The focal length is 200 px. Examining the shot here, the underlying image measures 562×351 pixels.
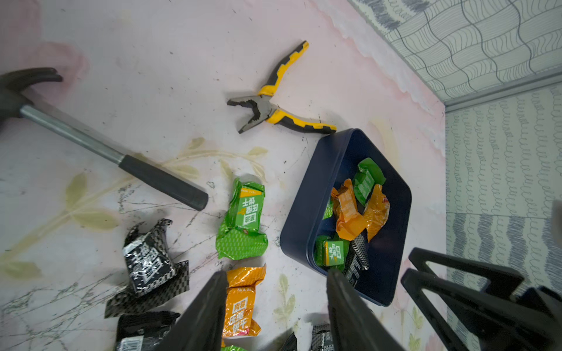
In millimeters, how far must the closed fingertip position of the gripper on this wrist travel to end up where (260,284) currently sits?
166

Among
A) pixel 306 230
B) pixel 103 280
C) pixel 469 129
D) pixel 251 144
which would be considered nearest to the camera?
pixel 103 280

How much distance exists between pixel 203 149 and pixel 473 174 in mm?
793

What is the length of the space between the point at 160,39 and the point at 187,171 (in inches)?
5.12

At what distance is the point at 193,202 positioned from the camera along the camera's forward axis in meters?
0.196

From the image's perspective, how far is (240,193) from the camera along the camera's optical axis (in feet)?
0.713

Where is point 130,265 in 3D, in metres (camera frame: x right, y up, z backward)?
(-0.118, -0.071, -0.158)

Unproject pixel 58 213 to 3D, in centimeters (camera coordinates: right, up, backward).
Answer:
(-17.1, -3.1, -15.3)

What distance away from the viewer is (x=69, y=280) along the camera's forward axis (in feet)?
0.503

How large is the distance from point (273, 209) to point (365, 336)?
0.657ft

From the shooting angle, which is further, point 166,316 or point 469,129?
point 469,129

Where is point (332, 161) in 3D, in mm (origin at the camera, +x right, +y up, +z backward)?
(70, 11, -252)

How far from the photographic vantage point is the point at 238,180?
22.0 cm

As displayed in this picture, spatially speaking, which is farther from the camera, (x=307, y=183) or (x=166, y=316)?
(x=307, y=183)

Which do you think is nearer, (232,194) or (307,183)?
(232,194)

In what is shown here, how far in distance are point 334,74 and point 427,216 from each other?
42.2 cm

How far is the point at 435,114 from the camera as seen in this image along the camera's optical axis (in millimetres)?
594

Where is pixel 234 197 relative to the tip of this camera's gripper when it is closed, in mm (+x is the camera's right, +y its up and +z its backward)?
(-47, 22, -125)

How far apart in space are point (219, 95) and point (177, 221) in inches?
5.46

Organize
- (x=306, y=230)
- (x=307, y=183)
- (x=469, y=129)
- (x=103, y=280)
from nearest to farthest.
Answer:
(x=103, y=280), (x=306, y=230), (x=307, y=183), (x=469, y=129)

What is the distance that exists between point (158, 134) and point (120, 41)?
0.086 meters

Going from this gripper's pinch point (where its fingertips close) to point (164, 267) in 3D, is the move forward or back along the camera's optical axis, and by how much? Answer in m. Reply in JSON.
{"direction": "forward", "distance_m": 0.078}

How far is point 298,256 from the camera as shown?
0.754ft

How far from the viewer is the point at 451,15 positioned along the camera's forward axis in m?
0.421

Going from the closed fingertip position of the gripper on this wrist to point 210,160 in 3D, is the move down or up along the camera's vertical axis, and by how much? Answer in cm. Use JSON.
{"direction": "up", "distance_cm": 6.1}

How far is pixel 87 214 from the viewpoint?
0.162 m

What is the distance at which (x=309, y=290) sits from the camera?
279 mm
